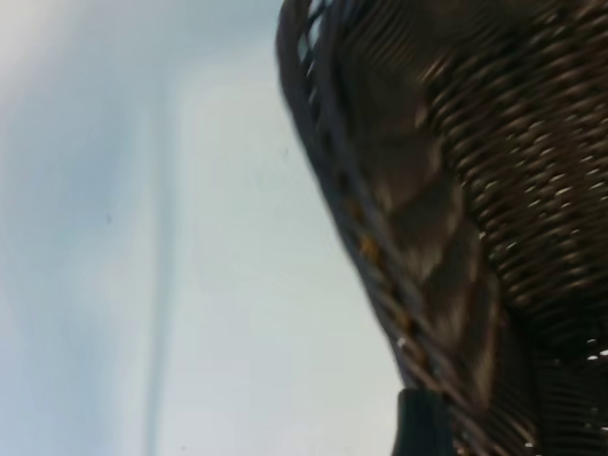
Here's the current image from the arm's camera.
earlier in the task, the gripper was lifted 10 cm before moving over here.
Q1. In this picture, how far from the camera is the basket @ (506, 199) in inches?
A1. 11.4in

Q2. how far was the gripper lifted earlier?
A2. 10 cm

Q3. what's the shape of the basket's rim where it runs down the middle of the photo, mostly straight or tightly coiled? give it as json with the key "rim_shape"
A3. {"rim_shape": "mostly straight"}

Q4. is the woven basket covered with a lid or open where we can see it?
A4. it's open, you can see down into it.

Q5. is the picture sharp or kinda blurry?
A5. it's pretty blurry, with soft edges and little fine detail.

